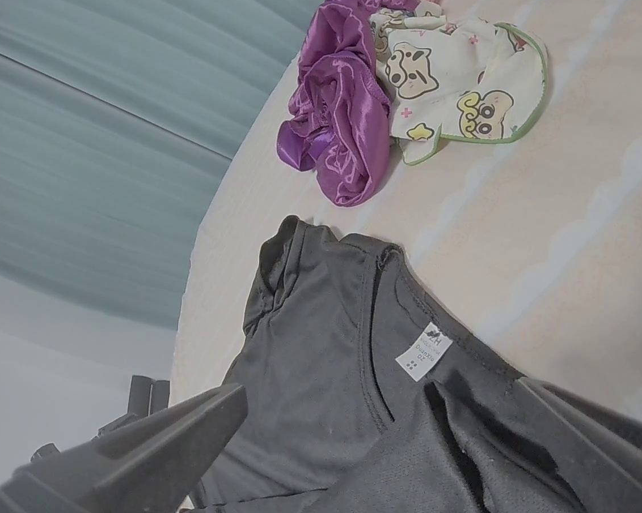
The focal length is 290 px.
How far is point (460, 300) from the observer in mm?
155

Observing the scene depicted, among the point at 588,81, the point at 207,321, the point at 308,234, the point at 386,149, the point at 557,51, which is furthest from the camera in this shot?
the point at 207,321

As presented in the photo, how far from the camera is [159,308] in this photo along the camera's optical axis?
7.475 feet

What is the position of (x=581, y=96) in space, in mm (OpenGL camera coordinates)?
(147, 93, -113)

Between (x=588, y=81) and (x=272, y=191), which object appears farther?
(x=272, y=191)

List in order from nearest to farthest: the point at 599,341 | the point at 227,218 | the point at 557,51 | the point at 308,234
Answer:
the point at 599,341 < the point at 557,51 < the point at 308,234 < the point at 227,218

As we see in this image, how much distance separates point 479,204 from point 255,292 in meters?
0.273

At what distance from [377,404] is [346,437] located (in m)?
0.040

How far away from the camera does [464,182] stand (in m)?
0.175

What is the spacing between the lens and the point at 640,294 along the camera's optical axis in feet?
0.247

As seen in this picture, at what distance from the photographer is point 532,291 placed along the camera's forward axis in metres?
0.120

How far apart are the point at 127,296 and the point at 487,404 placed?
2543 millimetres

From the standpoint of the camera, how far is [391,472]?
12.4 centimetres

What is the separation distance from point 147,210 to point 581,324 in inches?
80.74

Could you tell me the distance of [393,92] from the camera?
20.7 centimetres

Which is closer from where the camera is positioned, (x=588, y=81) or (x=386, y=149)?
(x=588, y=81)

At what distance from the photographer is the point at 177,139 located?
4.894ft

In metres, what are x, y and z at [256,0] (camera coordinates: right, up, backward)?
(-0.361, 1.207, -1.113)

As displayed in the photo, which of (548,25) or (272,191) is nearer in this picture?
(548,25)

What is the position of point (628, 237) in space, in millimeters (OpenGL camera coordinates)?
(131, 7, -84)

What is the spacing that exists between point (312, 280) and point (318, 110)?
18.5 cm

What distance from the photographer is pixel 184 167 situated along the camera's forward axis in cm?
160.3

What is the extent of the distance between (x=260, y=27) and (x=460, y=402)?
1649 mm
